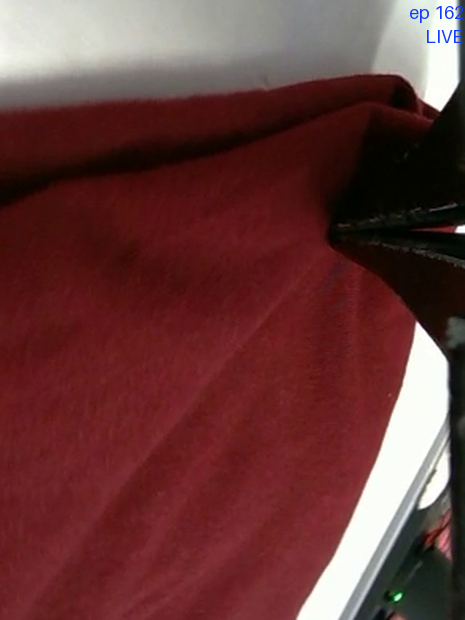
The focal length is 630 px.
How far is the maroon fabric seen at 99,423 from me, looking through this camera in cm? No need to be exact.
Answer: 12
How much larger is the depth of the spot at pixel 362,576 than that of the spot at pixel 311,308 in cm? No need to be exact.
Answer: 32
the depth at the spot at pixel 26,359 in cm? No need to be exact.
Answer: 10
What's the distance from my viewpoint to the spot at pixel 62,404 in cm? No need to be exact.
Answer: 11
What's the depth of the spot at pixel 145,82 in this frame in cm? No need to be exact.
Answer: 9
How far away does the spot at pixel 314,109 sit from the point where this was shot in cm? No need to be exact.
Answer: 11
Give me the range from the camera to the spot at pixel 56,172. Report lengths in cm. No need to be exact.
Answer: 8
